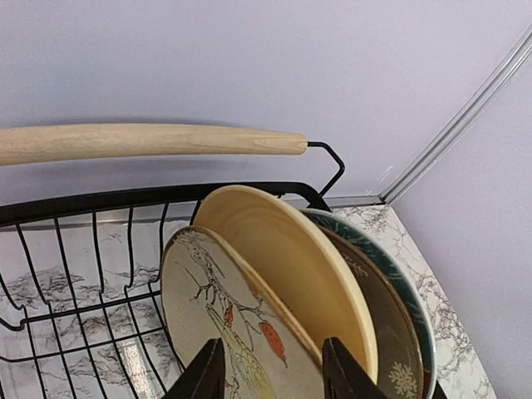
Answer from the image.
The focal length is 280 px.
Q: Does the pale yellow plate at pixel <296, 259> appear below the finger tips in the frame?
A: no
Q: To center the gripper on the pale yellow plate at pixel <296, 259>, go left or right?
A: right
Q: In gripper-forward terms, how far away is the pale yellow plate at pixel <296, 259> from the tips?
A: approx. 4.2 centimeters
